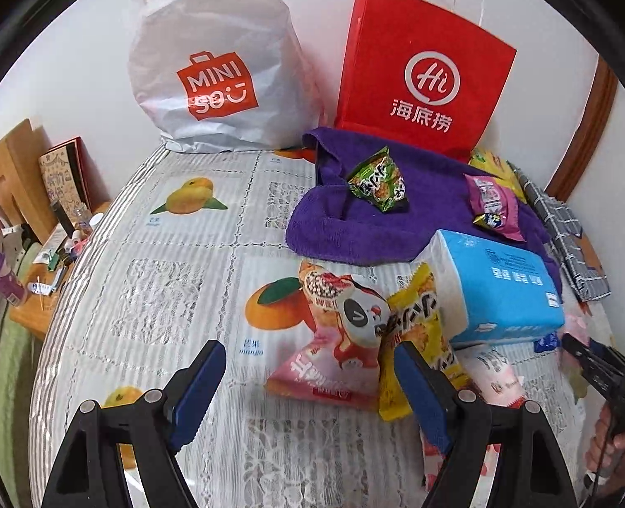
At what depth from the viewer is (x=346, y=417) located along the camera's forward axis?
0.463 feet

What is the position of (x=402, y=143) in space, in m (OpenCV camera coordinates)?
(0.134, -0.168, 0.343)

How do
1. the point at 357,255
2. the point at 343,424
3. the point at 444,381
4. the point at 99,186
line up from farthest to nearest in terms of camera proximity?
the point at 99,186, the point at 357,255, the point at 343,424, the point at 444,381

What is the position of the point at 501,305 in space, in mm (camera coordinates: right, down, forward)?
(138, 34, 146)

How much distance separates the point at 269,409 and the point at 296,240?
0.448ft

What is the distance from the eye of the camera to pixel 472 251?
0.173 metres

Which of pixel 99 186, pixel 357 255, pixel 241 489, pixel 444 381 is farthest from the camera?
pixel 99 186

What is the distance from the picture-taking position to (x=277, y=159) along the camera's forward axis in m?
0.323

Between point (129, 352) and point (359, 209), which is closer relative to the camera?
point (129, 352)

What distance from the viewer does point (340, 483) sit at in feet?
0.354

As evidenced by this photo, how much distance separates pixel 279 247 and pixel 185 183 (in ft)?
0.514

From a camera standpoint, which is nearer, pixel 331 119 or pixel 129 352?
pixel 129 352

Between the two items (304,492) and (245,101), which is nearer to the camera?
(304,492)

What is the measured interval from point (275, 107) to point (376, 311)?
276 mm

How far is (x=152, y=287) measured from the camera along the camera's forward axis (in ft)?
0.599

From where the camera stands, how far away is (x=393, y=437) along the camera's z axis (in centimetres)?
13.3

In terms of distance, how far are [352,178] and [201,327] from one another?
212 mm

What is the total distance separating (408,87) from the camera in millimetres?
281

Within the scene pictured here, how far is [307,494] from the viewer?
101 mm

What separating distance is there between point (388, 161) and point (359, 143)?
112mm

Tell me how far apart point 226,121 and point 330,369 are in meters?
0.311

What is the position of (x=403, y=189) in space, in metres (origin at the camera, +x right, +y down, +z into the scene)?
(0.102, -0.073, 0.268)

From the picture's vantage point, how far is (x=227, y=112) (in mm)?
276
